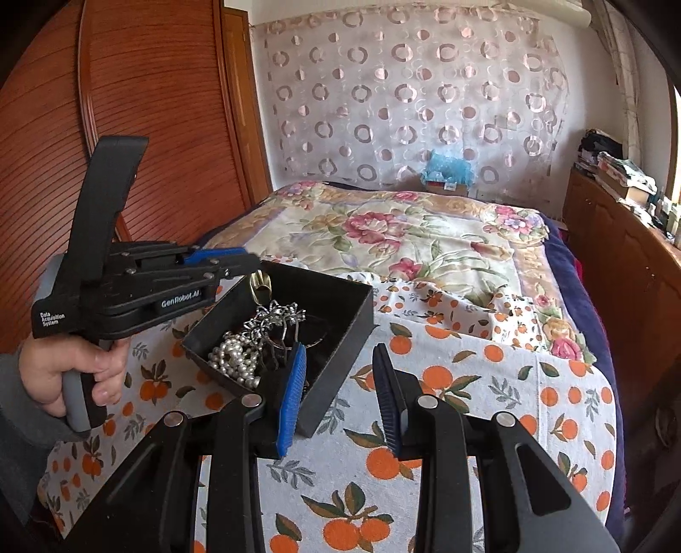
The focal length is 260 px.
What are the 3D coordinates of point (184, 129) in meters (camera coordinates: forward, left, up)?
(0.797, 0.641, 0.649)

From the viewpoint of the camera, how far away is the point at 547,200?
1.427m

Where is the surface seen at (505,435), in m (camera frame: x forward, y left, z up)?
(0.058, -0.050, -0.045)

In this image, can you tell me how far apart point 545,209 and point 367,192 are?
4.674ft

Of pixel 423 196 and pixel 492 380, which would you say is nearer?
pixel 492 380

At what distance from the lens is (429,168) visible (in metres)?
1.718

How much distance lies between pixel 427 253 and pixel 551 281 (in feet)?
1.542

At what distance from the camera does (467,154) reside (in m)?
1.556

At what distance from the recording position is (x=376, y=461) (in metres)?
0.162

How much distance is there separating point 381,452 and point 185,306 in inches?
6.61

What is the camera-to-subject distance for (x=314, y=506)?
13.8 cm

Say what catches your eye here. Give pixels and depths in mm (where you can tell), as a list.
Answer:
- pearl necklace (231,362)
- orange-print cloth (467,383): 200 mm
- wooden wardrobe (149,106): 600 mm
- floral blanket (404,238): 939 mm
- black open box (341,314): 248 mm

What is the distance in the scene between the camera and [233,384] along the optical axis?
0.174 m

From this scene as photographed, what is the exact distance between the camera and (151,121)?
0.638m

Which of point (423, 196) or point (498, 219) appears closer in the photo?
point (498, 219)

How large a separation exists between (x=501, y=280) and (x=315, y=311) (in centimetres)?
69.2

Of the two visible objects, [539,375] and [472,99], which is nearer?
[539,375]

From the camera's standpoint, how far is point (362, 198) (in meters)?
1.258
